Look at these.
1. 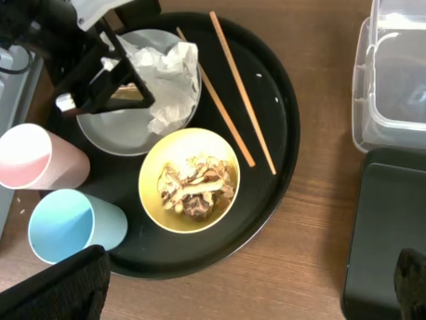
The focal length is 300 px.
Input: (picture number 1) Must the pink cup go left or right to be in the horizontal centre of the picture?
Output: right
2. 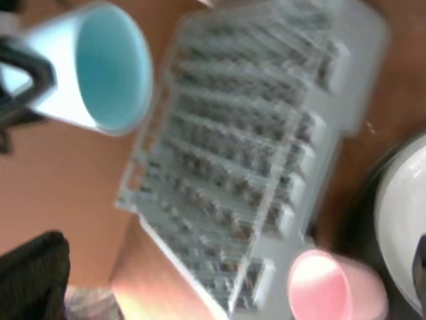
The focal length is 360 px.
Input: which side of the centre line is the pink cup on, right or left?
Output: right
